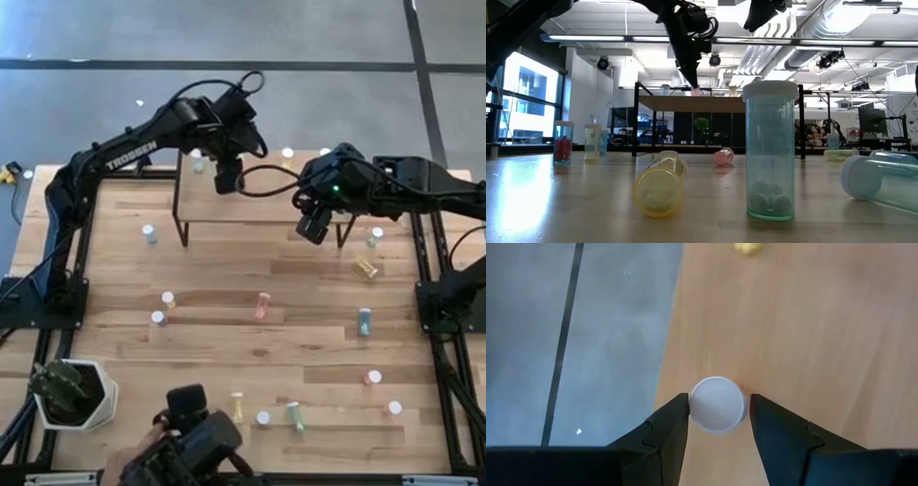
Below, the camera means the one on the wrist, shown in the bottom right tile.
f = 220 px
What's the offset between my fingertips and the white cap seen at (716,403), per axis of my own frame (centimeters)?
Travel 0.4cm to the left, 0.6cm up and 1.0cm back.

